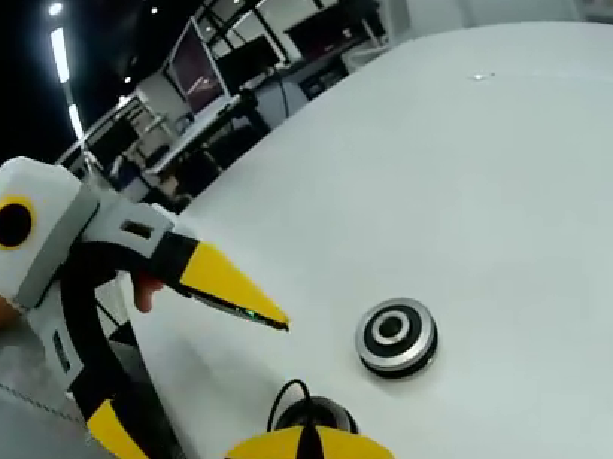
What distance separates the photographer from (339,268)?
23.5cm

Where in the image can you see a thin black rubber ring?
(287, 395)

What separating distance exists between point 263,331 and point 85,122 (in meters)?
5.780

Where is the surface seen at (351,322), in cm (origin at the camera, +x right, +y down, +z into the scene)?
(2.8, 5.8, 19.0)

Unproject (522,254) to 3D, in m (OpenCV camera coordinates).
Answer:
(0.130, 0.011, 0.158)

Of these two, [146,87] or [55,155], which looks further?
[146,87]

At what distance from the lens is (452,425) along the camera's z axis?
111 mm

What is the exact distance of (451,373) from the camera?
13.1 centimetres

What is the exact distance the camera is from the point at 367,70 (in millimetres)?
778

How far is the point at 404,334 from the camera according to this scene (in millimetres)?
139

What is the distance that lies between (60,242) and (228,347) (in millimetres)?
152

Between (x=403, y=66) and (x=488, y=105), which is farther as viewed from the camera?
(x=403, y=66)

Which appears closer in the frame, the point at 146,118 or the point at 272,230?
the point at 272,230

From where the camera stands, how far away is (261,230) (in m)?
0.351

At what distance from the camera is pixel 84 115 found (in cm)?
402.5

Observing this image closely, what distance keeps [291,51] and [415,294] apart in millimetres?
4434

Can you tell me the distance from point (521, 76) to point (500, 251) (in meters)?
0.355

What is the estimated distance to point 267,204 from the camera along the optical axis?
1.305 feet
